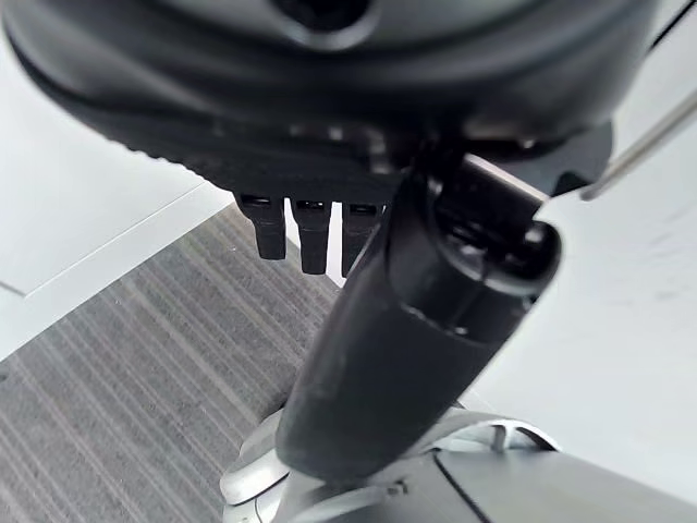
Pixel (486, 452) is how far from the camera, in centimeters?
~13 centimeters
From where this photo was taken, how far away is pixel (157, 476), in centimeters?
~51 centimeters
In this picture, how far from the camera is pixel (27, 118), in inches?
~14 inches
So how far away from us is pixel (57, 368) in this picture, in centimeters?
~55 centimeters
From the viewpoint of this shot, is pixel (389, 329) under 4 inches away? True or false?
true
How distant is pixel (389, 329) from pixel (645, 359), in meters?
~0.28 meters
